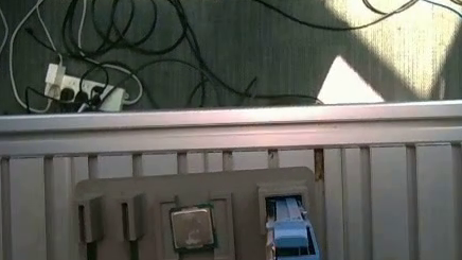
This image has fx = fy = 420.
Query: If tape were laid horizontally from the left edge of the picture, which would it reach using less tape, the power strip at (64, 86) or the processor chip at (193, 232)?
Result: the power strip
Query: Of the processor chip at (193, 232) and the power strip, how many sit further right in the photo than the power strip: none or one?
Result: one
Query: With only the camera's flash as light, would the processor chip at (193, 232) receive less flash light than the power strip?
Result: no
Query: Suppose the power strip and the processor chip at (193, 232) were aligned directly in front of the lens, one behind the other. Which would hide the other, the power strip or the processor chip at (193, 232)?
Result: the processor chip
